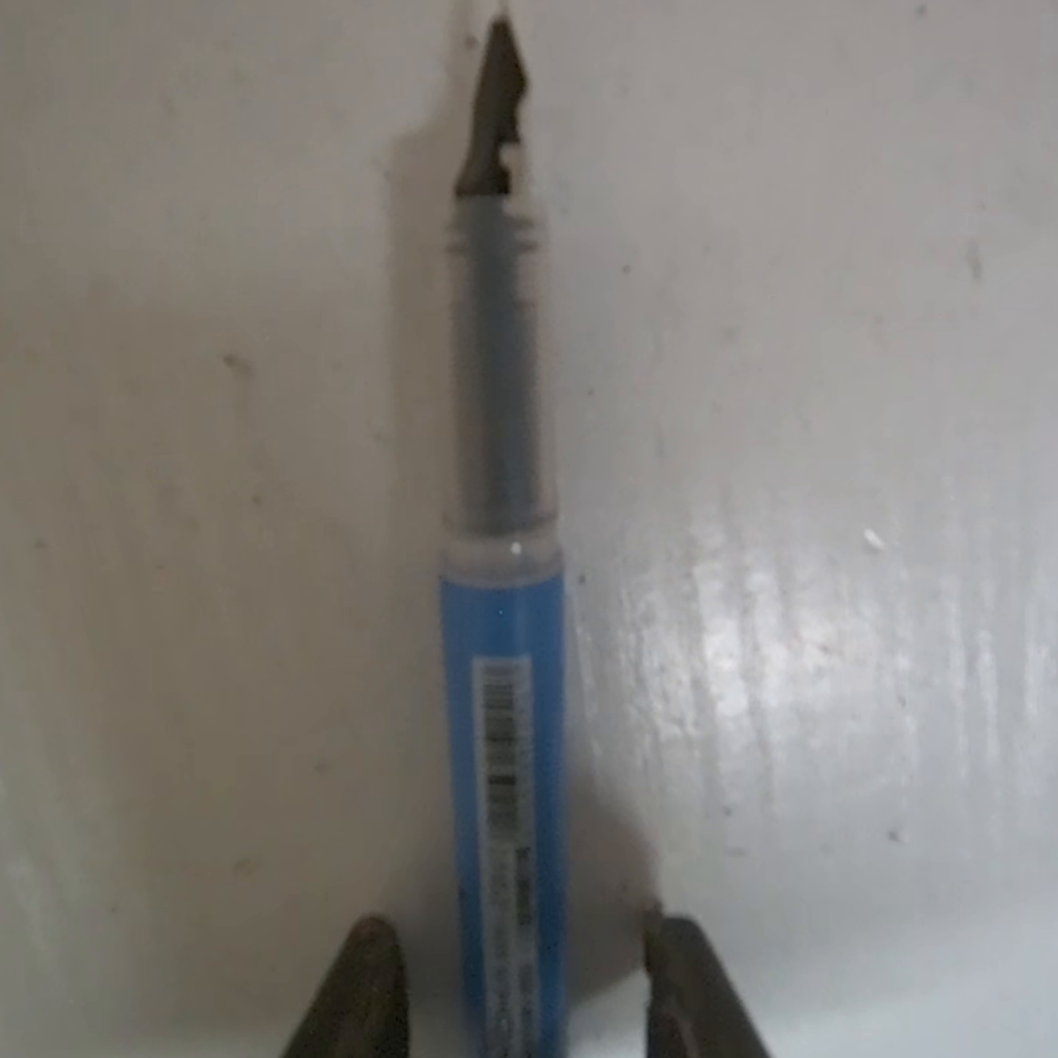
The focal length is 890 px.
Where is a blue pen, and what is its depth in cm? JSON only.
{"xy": [501, 521], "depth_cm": 8.7}
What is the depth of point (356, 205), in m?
0.079
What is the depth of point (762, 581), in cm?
9.2
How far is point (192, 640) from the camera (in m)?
0.087
